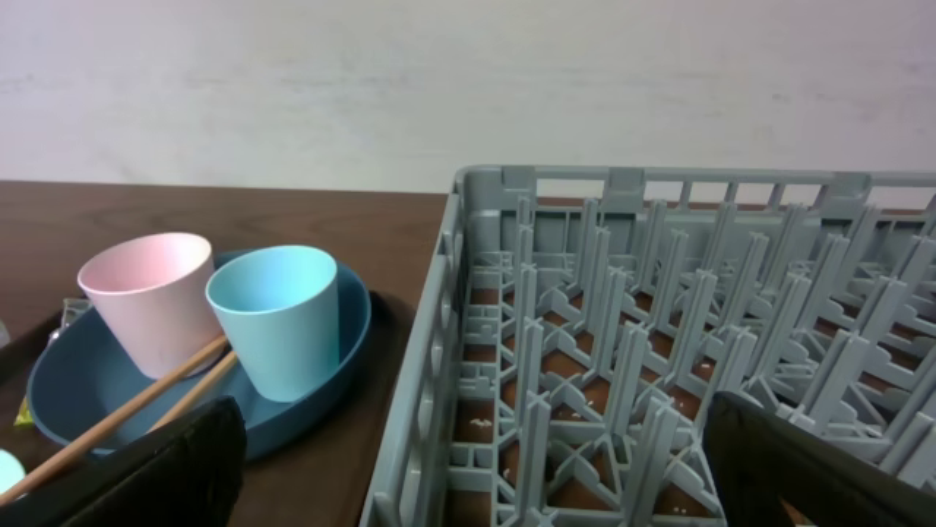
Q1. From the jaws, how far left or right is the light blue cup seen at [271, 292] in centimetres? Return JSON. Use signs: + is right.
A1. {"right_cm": -13.0}

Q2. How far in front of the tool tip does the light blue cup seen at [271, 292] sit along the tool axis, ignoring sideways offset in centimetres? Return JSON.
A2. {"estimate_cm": 20.6}

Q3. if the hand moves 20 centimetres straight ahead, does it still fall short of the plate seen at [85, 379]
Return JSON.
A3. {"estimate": false}

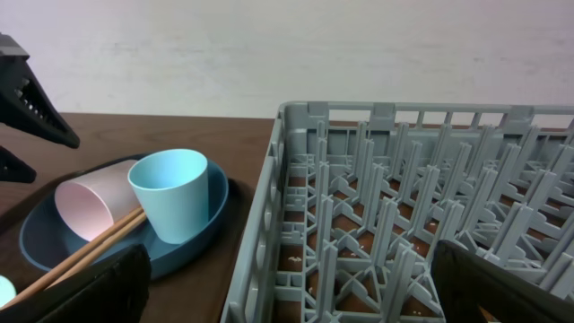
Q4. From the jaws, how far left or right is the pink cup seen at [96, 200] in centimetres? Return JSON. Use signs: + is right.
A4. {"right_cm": -19.3}

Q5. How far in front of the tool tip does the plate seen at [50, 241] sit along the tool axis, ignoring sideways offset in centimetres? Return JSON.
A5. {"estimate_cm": 15.8}

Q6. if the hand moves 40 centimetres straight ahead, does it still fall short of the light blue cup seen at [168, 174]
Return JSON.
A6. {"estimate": false}

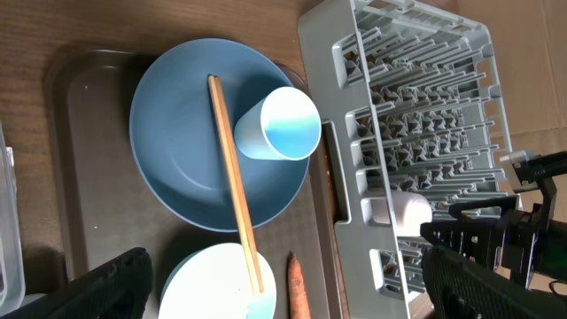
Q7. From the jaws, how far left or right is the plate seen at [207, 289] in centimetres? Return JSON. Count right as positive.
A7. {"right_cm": -8.2}

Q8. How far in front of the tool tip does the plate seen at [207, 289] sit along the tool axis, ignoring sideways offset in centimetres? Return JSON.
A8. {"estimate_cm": 14.1}

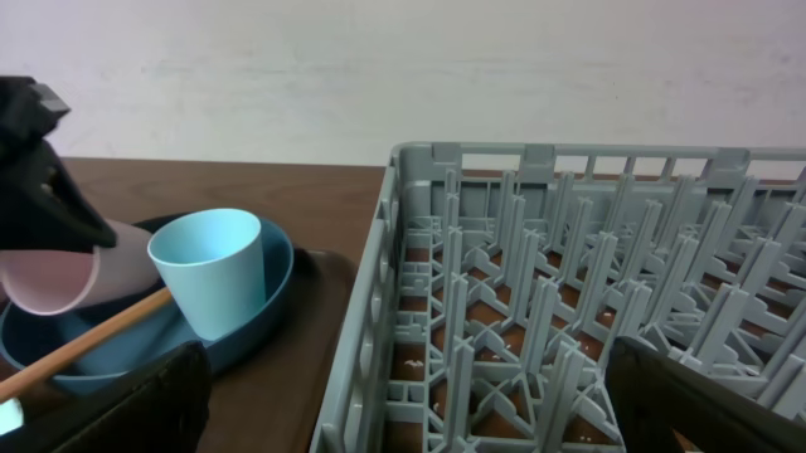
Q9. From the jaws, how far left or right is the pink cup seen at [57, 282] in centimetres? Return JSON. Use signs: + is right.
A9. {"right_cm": -23.2}

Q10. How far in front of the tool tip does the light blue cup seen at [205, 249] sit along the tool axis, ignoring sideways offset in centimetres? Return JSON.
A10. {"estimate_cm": 20.3}

